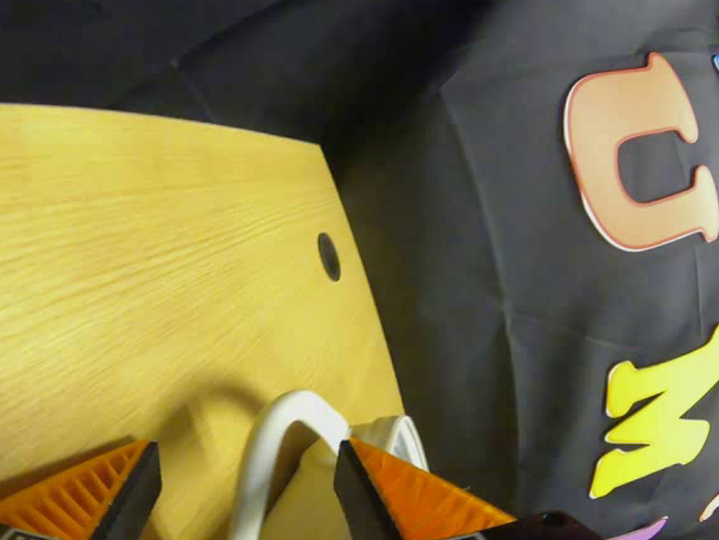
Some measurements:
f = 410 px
From the lens, the spot at <254, 120> is about 462 mm away.
The picture puts the spot at <416, 505> at a depth of 93 mm.
The spot at <326, 82> is at a depth of 433 mm.
Measured in 3D, the distance from the spot at <416, 505> to the spot at <356, 476> is 26 mm.
In camera coordinates, the spot at <48, 8> has a depth of 202 mm.
Straight-line distance, the spot at <48, 8> to the spot at <254, 120>: 299 mm.
